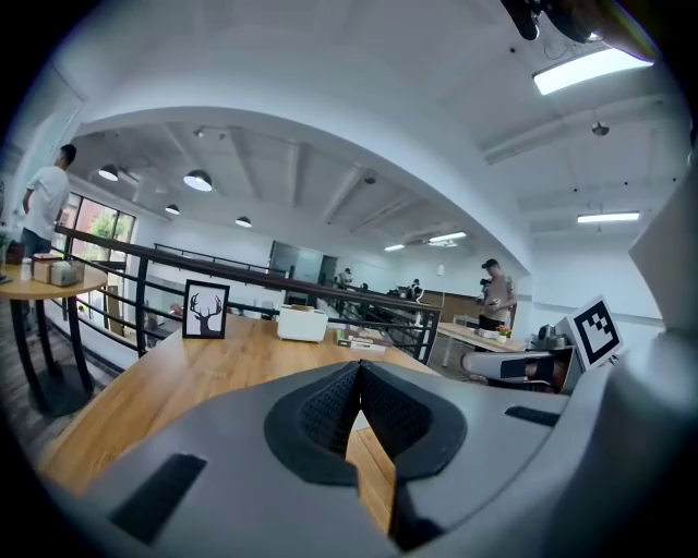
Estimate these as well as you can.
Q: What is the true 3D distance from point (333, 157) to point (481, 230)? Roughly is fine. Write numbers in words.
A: three hundred nineteen centimetres
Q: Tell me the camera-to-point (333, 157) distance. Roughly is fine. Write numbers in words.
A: three hundred nine centimetres
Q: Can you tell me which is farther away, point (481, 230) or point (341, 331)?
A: point (481, 230)
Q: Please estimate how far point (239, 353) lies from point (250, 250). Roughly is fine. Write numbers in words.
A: five hundred eighty-eight centimetres
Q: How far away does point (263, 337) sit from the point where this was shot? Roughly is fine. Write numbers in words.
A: sixty-two centimetres
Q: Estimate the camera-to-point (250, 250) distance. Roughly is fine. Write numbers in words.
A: five hundred eighteen centimetres
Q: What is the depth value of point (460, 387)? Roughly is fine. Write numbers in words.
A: six centimetres
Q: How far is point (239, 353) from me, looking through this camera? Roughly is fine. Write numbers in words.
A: forty-five centimetres
